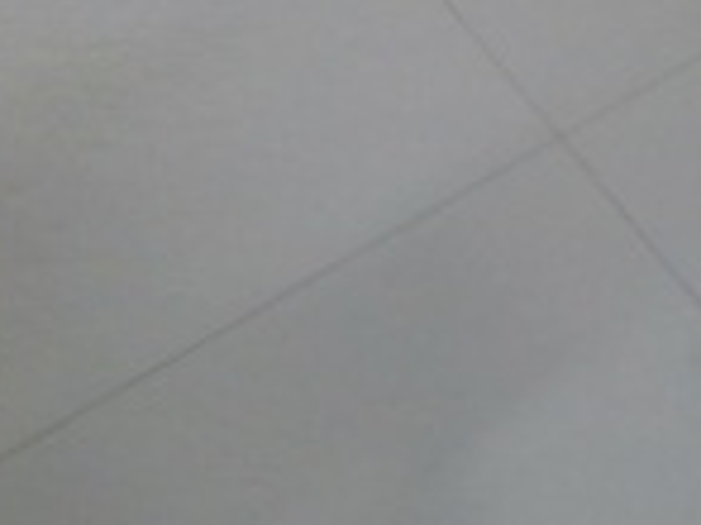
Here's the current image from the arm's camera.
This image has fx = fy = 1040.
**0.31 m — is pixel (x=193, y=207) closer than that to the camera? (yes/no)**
Yes

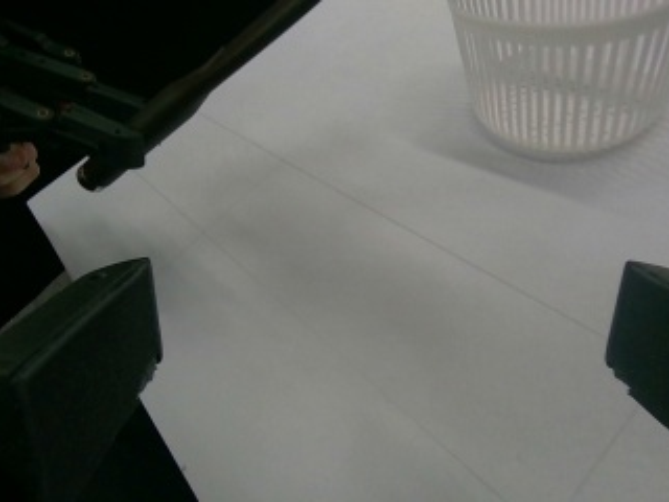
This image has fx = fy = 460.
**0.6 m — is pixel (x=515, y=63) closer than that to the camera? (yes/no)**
Yes

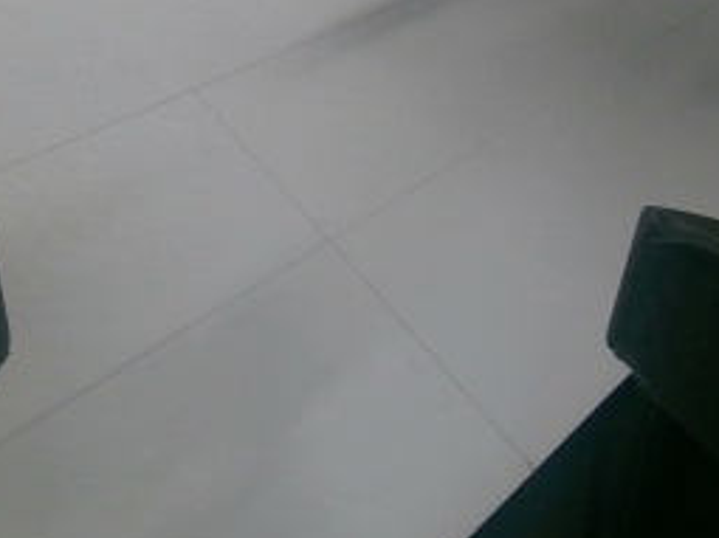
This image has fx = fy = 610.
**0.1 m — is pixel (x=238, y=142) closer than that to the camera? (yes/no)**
No

